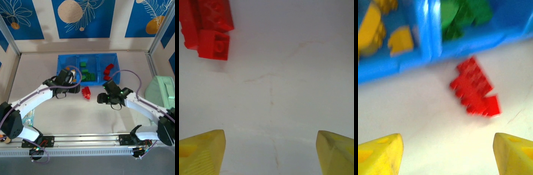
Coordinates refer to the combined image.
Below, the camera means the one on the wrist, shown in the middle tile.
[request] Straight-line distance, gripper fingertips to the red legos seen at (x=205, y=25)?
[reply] 14.9 cm
